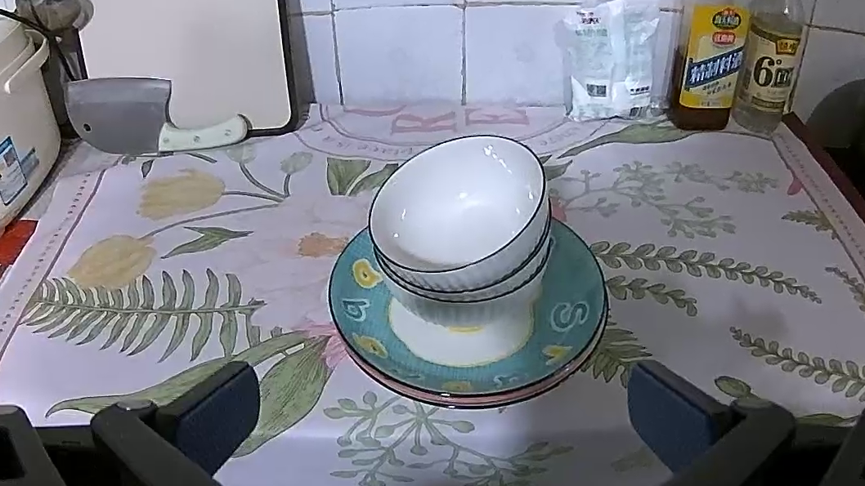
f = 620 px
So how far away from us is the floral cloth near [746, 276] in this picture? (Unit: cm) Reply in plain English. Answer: Measured from the camera, the floral cloth near [746, 276] is 49.6 cm away.
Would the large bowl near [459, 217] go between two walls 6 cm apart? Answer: nope
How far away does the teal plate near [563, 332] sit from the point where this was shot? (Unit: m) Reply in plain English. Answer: Along the camera's viewing axis, the teal plate near [563, 332] is 0.424 m out.
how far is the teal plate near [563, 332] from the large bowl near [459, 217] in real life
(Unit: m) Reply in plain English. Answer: The large bowl near [459, 217] and the teal plate near [563, 332] sit about 0.109 m from each other.
